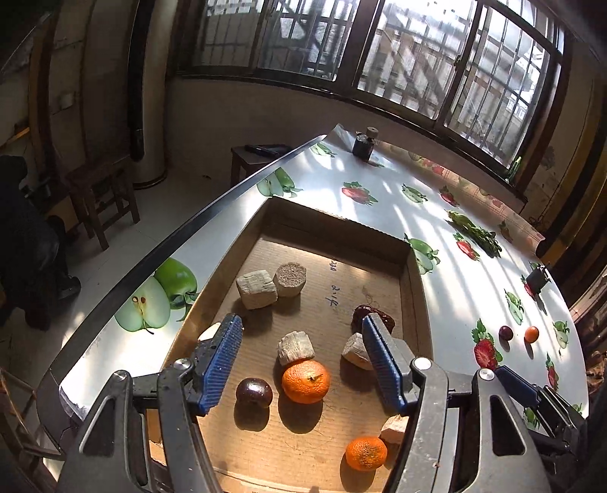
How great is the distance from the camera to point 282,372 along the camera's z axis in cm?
17.8

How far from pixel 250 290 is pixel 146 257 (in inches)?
5.36

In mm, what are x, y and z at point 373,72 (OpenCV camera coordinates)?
(430, -1108, 1038)

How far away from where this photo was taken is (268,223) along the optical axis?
0.995 feet

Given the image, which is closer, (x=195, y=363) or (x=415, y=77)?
(x=195, y=363)

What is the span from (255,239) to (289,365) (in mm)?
161

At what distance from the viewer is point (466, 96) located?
0.877m

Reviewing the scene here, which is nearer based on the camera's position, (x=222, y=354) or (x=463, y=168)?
(x=222, y=354)

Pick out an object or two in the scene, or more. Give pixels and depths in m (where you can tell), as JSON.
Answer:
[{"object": "red date", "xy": [361, 314]}, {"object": "chunk", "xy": [256, 289], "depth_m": 0.203}, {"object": "cardboard tray", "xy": [413, 288], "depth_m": 0.256}, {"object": "dark plum", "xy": [254, 392], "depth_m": 0.143}]

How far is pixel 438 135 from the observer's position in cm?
106.6

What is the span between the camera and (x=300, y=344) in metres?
0.172

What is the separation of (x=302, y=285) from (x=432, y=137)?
50.82 inches

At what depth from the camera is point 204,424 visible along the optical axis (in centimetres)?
13.1

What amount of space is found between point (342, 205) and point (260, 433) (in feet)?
1.178

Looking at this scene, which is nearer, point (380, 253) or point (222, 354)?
point (222, 354)

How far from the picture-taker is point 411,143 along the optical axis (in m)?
1.106

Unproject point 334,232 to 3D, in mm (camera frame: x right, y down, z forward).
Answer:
(41, -30, 302)

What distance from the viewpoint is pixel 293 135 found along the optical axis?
1306 mm
